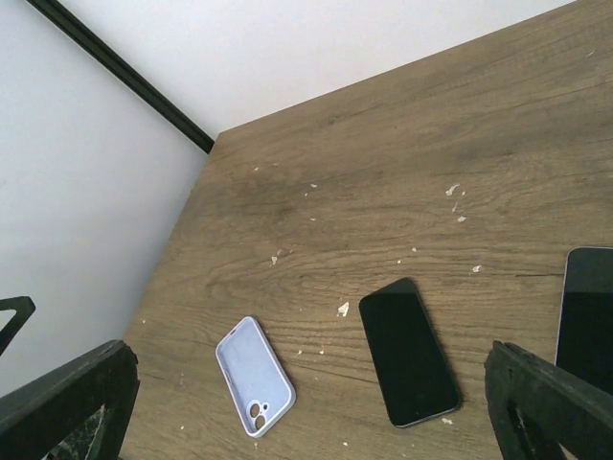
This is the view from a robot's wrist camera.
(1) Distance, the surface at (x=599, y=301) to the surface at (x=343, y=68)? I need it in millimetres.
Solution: 559
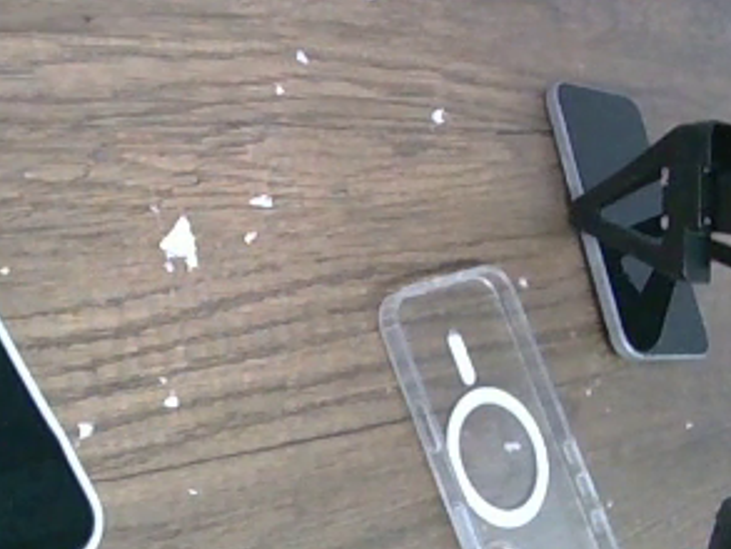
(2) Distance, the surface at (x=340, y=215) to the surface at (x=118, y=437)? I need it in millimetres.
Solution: 136
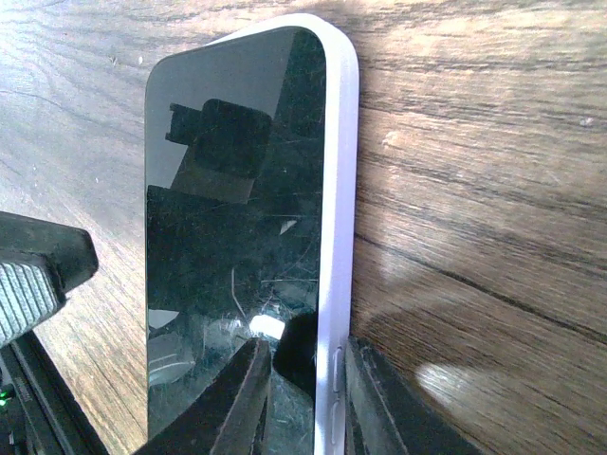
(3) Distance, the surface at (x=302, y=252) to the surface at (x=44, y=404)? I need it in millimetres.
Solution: 302
